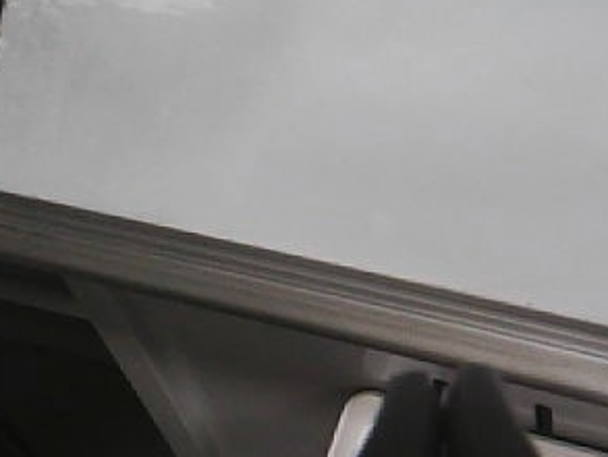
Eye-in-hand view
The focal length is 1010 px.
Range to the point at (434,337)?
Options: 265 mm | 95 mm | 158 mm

265 mm

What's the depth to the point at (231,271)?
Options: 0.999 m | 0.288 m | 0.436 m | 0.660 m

0.288 m

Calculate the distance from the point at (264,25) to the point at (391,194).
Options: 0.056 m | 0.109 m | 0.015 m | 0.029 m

0.056 m

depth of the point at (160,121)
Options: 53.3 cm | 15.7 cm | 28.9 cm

28.9 cm

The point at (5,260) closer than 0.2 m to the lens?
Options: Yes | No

No

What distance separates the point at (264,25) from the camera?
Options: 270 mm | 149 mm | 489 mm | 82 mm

270 mm

